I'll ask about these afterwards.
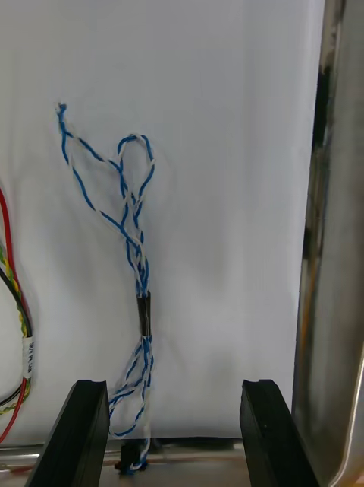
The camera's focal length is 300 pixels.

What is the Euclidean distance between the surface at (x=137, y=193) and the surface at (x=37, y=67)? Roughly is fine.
2 inches
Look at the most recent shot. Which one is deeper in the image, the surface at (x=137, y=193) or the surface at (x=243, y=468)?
the surface at (x=243, y=468)
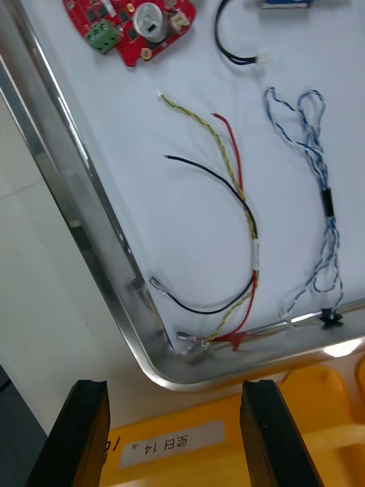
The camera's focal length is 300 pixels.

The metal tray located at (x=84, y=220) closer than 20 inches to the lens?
yes
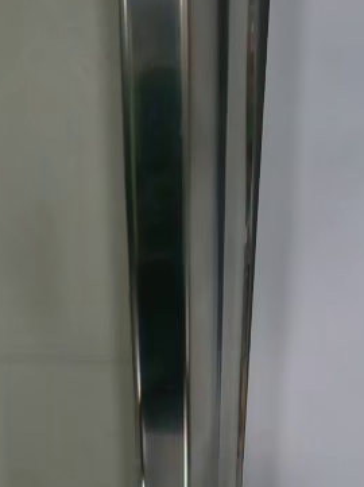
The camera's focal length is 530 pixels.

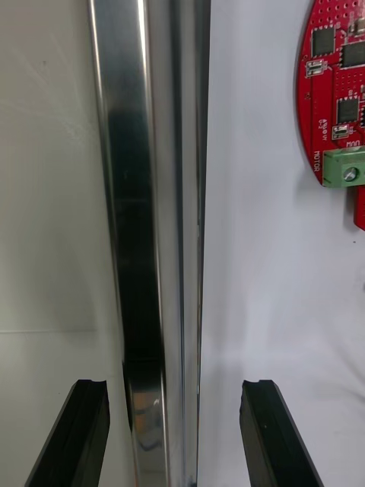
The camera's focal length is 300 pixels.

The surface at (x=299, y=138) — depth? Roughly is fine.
3 inches
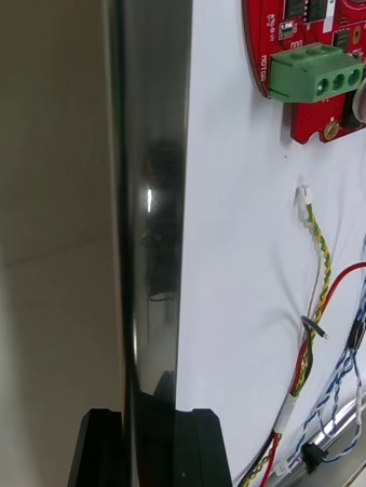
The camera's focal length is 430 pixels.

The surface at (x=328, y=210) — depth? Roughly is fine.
8 inches
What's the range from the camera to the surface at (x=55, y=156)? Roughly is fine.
4 inches
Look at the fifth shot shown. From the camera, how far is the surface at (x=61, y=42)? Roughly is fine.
4 inches
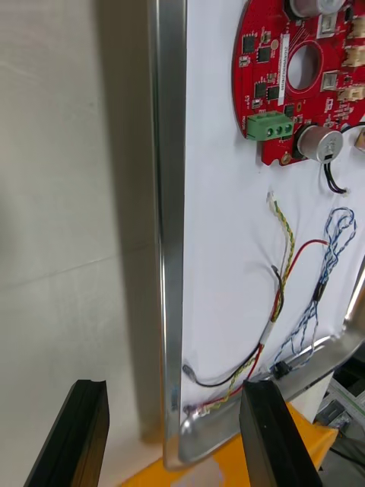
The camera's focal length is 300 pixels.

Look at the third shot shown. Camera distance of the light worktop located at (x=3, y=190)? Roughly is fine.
5 inches
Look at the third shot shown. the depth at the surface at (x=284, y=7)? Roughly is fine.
4 inches
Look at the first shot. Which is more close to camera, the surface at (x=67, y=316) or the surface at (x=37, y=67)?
the surface at (x=37, y=67)
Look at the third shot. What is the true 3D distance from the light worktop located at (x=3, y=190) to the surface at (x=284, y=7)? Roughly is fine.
3 inches
